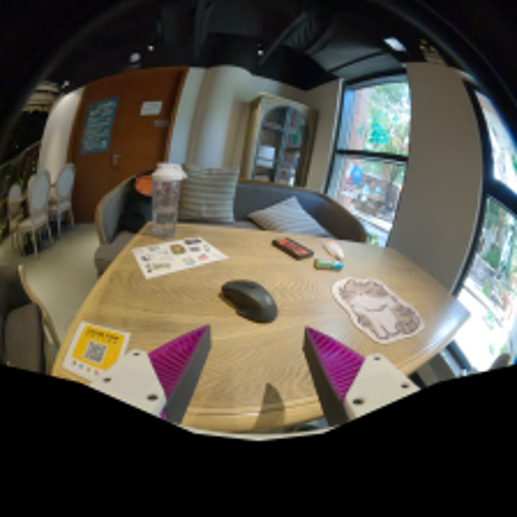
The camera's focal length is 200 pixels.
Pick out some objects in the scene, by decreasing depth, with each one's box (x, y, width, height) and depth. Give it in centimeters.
wooden display cabinet: [242, 95, 74, 92], 210.7 cm
gray sofa: [95, 178, 272, 97], 153.0 cm
striped pillow: [247, 196, 83, 42], 147.6 cm
striped pillow: [178, 164, 62, 58], 136.1 cm
white sticker sheet: [132, 238, 96, 41], 51.2 cm
clear plastic bottle: [152, 164, 35, 74], 47.8 cm
cat-shaped paper mat: [332, 277, 93, 67], 42.3 cm
black computer mouse: [222, 279, 55, 44], 34.0 cm

